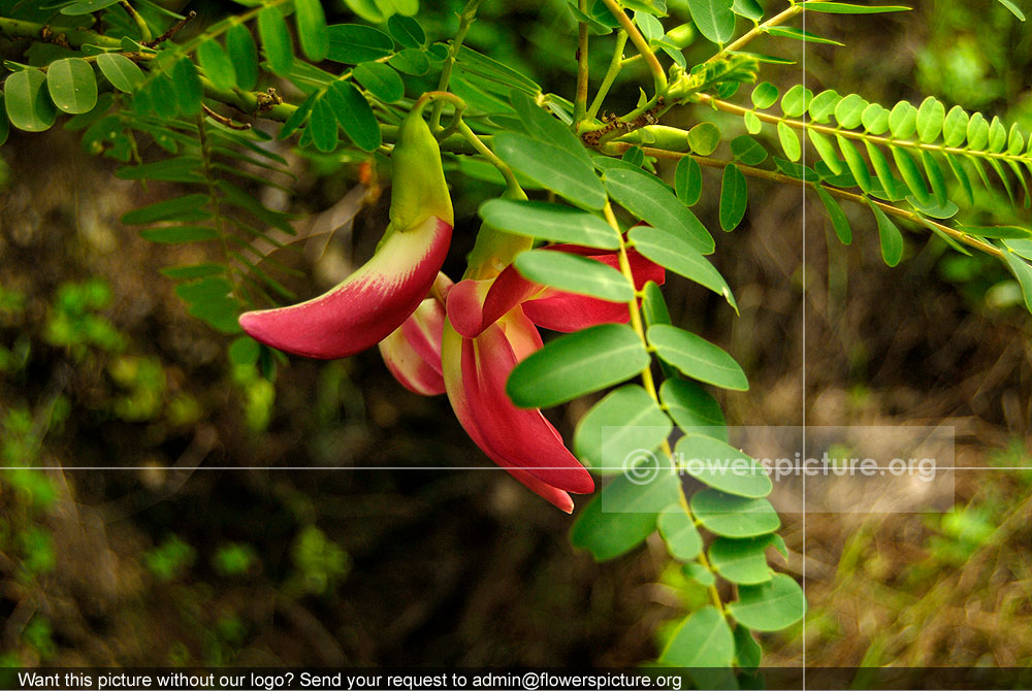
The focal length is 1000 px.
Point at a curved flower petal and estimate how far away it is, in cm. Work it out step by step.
Location: (359, 298)
Edge pixels: (272, 346), (450, 240)
Apparent size = sqrt((450 - 272)^2 + (346 - 240)^2) = 207 px
Real size: about 4.6 cm
Distance = focal length * real size / apparent size = 1000 * 4.6 / 207 = 22.2 cm
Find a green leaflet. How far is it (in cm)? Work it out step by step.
Location: (577, 365)
Edge pixels: (506, 391), (657, 327)
Apparent size = sqrt((657 - 506)^2 + (391 - 327)^2) = 164 px
Real size: about 3.1 cm
Distance = focal length * real size / apparent size = 1000 * 3.1 / 164 = 18.9 cm
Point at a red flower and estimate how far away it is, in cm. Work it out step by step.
Location: (498, 351)
Edge pixels: (511, 472), (550, 248)
Apparent size = sqrt((550 - 511)^2 + (472 - 248)^2) = 227 px
Real size: about 5.4 cm
Distance = focal length * real size / apparent size = 1000 * 5.4 / 227 = 23.8 cm
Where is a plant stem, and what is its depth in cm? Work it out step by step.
Location: (654, 396)
Edge pixels: (608, 204), (722, 616)
Apparent size = sqrt((722 - 608)^2 + (616 - 204)^2) = 427 px
Real size: about 8.7 cm
Distance = focal length * real size / apparent size = 1000 * 8.7 / 427 = 20.4 cm
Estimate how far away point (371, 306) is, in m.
0.225
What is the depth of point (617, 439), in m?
0.188
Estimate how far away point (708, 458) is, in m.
0.198
